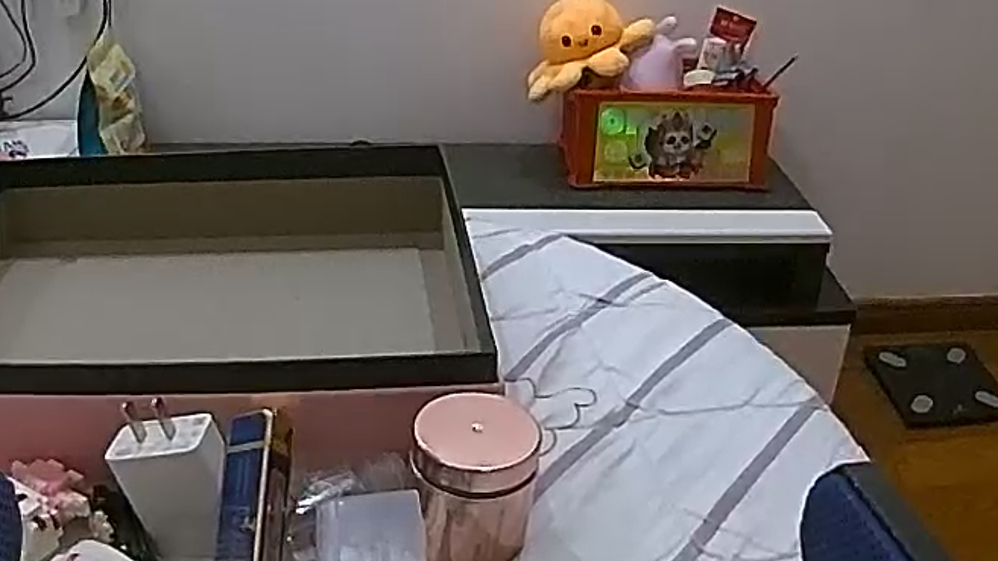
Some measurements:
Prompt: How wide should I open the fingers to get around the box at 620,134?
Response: 14.8 centimetres.

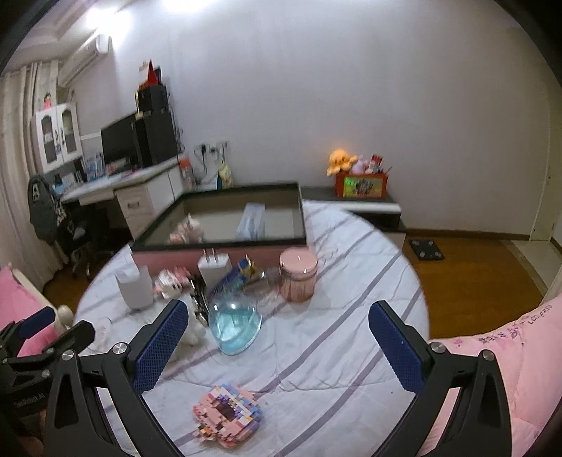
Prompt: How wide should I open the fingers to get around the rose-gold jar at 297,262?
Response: 4.0 centimetres.

